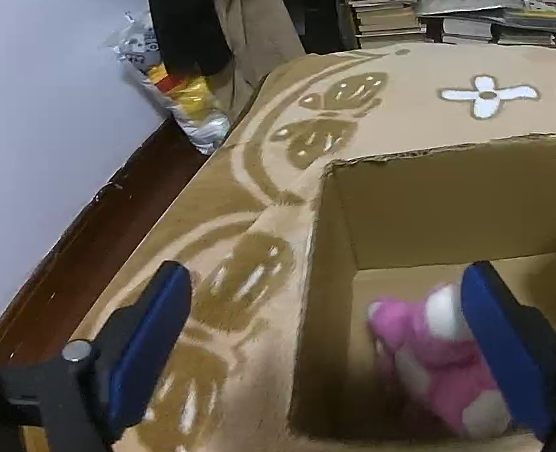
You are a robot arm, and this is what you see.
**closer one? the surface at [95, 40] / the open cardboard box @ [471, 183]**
the open cardboard box @ [471, 183]

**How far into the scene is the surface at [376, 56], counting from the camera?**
53.5cm

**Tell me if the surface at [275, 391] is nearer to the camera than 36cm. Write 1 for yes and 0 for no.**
1

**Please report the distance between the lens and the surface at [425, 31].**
98.7cm

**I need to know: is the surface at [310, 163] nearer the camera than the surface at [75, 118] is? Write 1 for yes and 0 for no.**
1

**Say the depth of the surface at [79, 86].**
96.8cm

